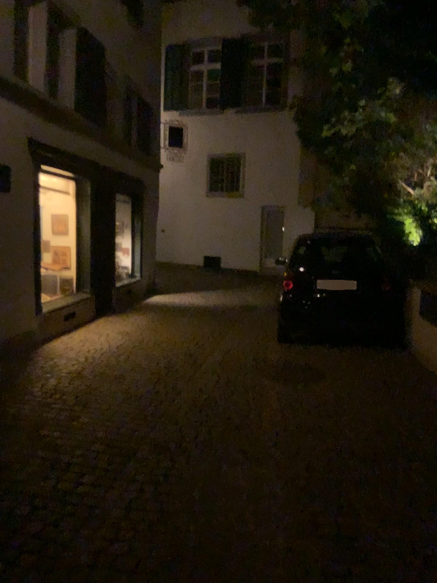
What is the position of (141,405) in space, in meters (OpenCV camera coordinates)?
(-0.66, 1.04, 4.27)

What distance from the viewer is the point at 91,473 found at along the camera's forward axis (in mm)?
3051

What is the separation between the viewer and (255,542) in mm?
2406

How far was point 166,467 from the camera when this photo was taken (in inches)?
125

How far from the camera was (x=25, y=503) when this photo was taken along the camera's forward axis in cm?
269

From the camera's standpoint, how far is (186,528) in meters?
2.50

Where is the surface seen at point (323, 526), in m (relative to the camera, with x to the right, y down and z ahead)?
(0.54, 1.24, 2.54)

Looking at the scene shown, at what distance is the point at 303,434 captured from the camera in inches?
146

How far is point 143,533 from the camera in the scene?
8.09 ft

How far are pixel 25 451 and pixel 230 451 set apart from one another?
1374 mm

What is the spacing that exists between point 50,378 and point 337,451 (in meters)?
2.76

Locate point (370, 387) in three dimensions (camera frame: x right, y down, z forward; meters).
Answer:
(1.46, 0.97, 4.70)

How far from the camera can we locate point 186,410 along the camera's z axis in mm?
4211

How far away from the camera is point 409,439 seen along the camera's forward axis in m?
3.64
